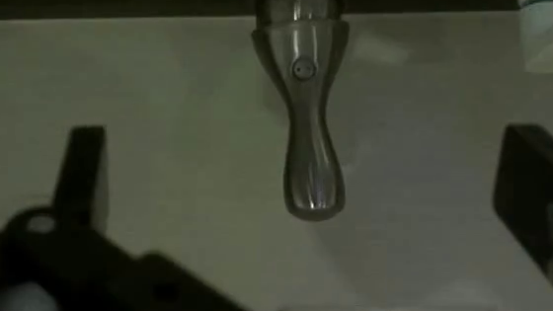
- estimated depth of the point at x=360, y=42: 48.0 centimeters
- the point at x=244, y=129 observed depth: 48.4 centimeters
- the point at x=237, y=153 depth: 48.3 centimeters
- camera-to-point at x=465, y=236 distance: 47.5 centimeters
